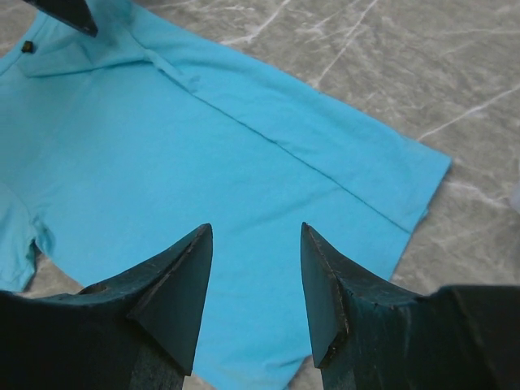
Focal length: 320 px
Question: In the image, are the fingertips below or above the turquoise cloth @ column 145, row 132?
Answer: below

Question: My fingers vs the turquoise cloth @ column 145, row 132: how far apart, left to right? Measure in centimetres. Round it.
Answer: left: 15 centimetres

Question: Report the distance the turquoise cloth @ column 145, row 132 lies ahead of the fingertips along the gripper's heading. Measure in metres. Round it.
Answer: about 0.24 metres

